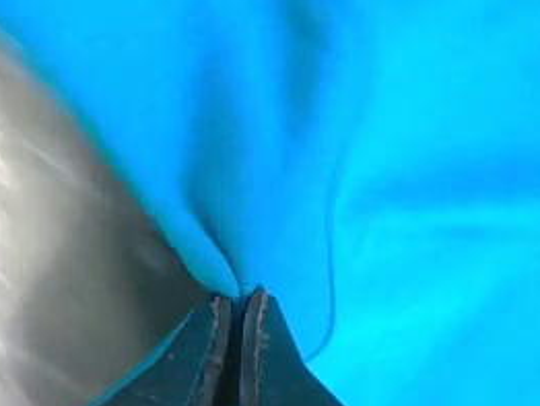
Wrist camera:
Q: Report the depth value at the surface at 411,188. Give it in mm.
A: Estimated at 236 millimeters.
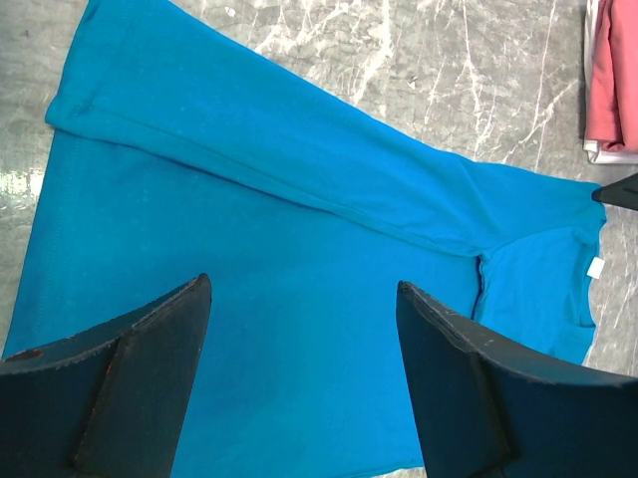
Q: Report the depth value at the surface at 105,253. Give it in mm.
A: Estimated at 241 millimeters.
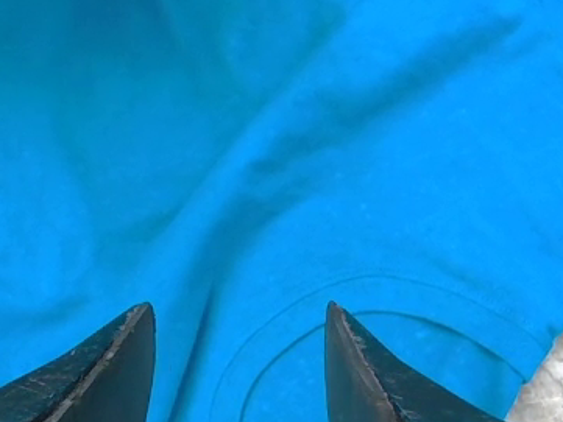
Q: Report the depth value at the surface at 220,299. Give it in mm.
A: Estimated at 312 millimeters.
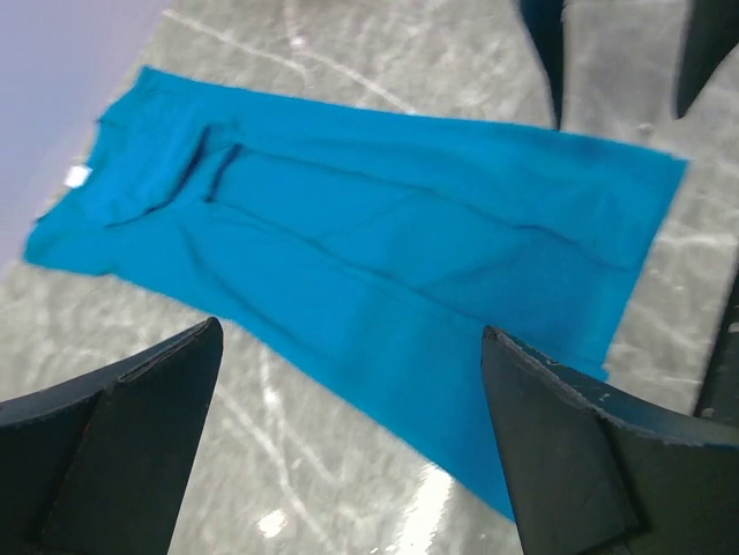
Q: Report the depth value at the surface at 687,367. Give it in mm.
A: Estimated at 263 millimeters.
